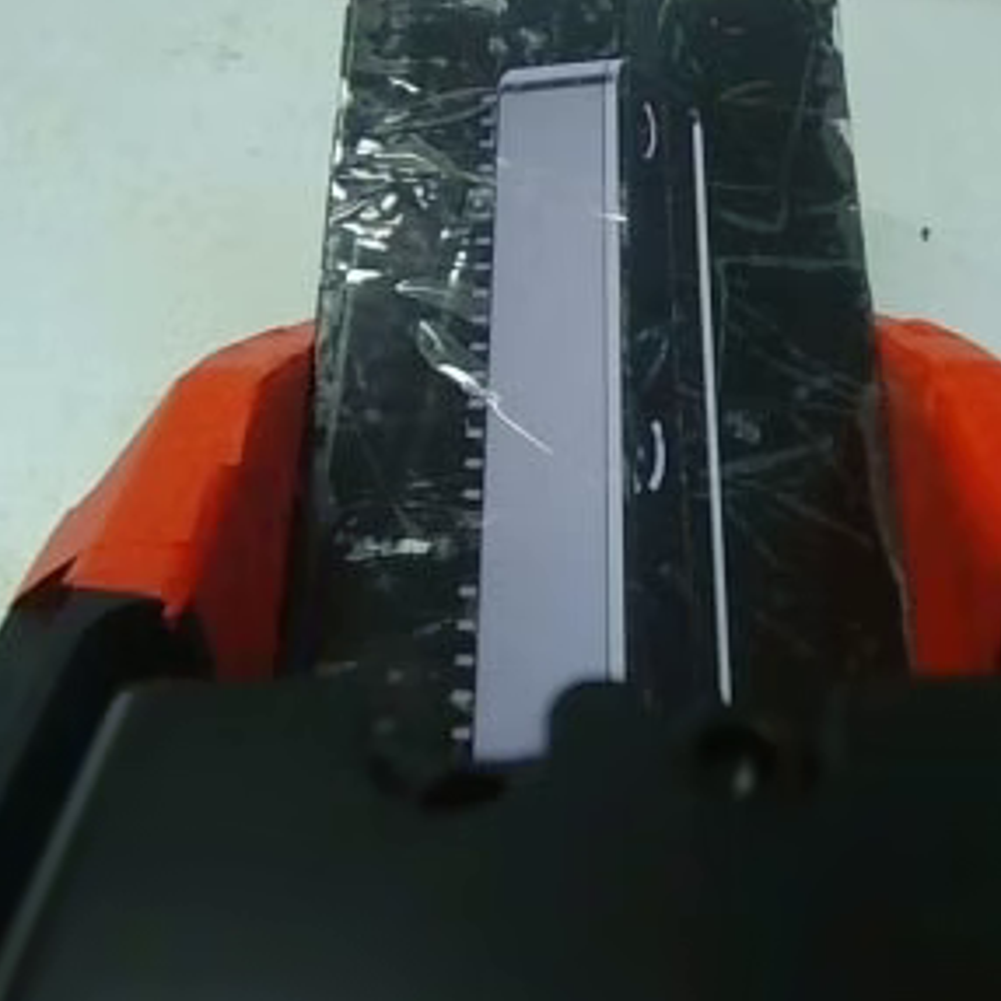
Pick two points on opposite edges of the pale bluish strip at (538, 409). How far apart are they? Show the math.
Actual size ≈ 1.4 cm
Endpoints: (488, 409), (621, 409)
Size in the image = 621 − 488 = 133 px
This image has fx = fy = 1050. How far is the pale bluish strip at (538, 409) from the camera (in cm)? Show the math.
Depth = focal length × actual size / size in the image = 1050 × 1.4 / 133 = 11.1 cm
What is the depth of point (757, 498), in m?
0.110
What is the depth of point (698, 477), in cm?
11.0
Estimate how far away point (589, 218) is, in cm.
12.5
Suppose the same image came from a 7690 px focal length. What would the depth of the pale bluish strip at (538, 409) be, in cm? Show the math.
Depth = focal length × actual size / size in the image = 7690 × 1.4 / 133 = 80.9 cm
